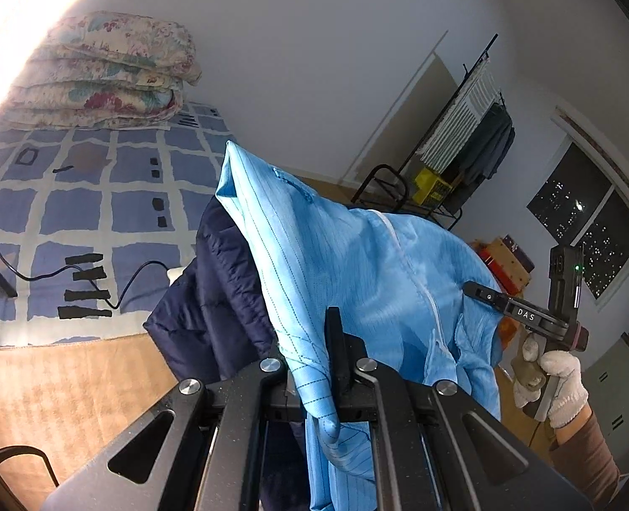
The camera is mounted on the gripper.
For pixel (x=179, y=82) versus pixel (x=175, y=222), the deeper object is pixel (x=179, y=82).
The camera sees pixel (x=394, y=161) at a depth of 2133 millimeters.
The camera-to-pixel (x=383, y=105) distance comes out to 1585 millimeters.
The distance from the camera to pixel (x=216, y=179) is 587 millimeters.
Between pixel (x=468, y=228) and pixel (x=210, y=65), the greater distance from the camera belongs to pixel (x=468, y=228).
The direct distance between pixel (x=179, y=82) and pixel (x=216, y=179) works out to 342 millimeters.
